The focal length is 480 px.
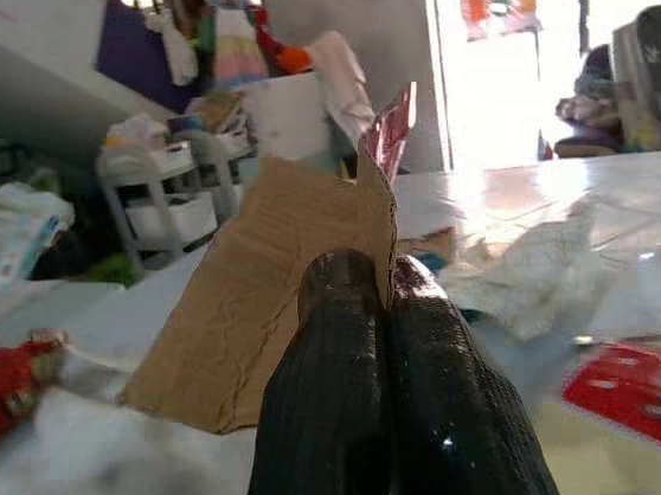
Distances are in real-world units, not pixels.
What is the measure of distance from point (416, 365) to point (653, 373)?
207mm

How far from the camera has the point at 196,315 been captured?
13.4 cm

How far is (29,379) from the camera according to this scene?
1.003 feet

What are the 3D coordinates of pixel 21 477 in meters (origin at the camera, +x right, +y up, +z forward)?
(-0.162, -0.121, 0.257)

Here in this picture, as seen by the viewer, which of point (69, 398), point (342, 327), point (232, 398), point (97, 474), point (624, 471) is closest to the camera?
point (342, 327)

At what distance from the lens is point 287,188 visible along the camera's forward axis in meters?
0.16

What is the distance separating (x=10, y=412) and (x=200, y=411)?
0.25 meters

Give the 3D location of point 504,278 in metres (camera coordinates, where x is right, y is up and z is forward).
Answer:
(0.108, -0.019, 0.298)

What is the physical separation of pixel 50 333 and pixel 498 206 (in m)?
0.48

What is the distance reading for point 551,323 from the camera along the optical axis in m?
0.30

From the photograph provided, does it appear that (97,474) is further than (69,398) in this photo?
No

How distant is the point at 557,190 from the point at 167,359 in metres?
0.58

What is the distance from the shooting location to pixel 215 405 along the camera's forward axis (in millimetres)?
117

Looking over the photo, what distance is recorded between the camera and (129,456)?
25.6 cm

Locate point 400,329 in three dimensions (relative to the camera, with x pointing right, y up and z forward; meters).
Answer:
(0.010, -0.012, 0.071)

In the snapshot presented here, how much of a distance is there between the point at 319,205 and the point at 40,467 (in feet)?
0.74

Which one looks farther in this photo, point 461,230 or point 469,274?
point 461,230

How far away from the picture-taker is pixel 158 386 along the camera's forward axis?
124 millimetres

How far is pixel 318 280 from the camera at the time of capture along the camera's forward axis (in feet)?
0.27

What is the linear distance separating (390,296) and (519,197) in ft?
1.86

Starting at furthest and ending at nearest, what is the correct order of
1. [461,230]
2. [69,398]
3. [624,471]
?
1. [461,230]
2. [69,398]
3. [624,471]

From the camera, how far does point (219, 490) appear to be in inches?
8.96

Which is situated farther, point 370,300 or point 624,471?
point 624,471
